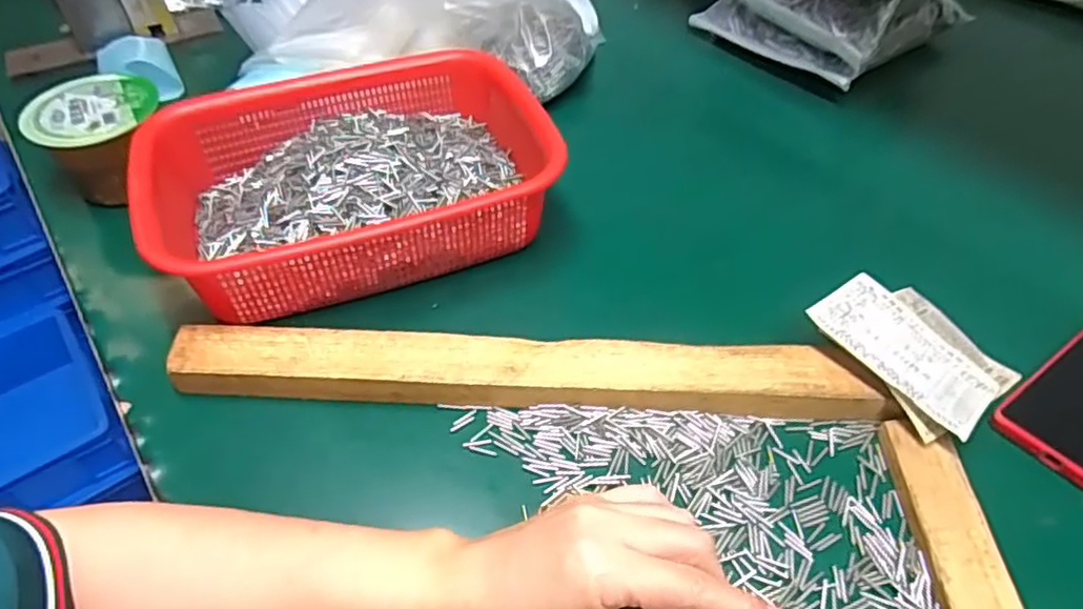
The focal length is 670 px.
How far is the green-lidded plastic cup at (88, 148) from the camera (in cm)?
54.9
